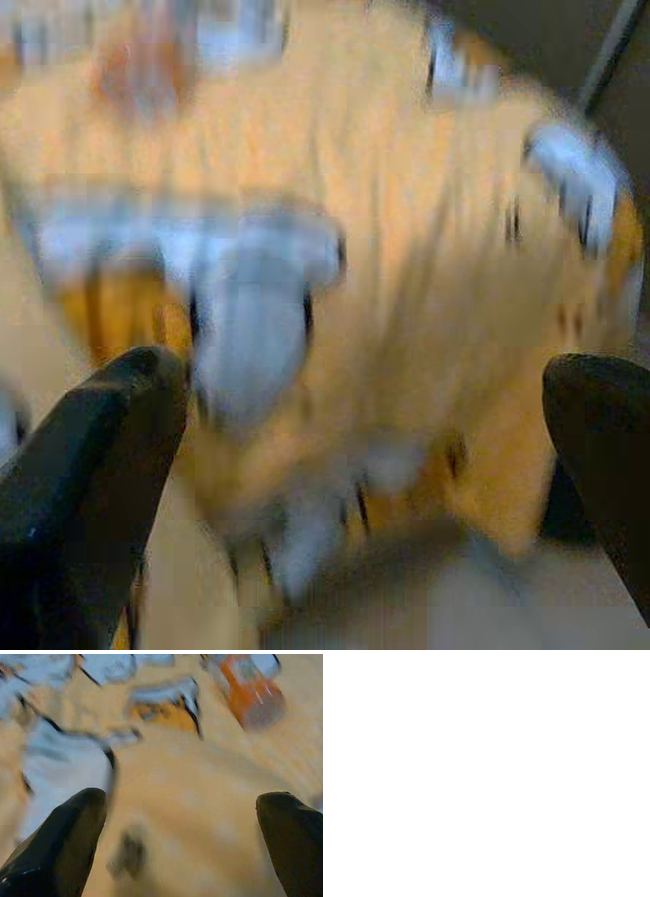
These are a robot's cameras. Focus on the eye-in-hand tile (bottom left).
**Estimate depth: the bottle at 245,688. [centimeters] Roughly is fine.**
It's roughly 28cm from the lens.

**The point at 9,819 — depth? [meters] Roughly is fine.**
It's roughly 0.18m from the lens.

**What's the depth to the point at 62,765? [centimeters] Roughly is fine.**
Depth: 17cm.

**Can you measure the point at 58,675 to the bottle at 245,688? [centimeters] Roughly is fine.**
Close to 29cm.

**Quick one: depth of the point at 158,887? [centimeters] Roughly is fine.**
12cm.

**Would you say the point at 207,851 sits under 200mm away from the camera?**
yep

